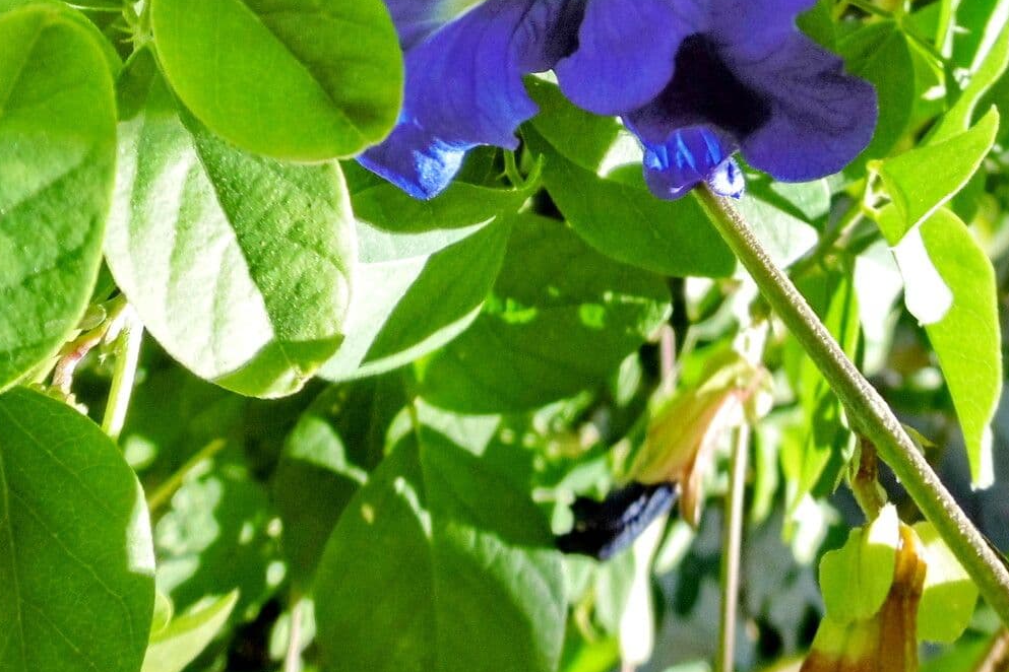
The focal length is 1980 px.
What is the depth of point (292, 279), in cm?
15.4
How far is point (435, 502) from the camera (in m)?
0.241
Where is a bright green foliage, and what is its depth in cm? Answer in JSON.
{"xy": [231, 252], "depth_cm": 15.6}
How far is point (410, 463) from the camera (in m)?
0.243
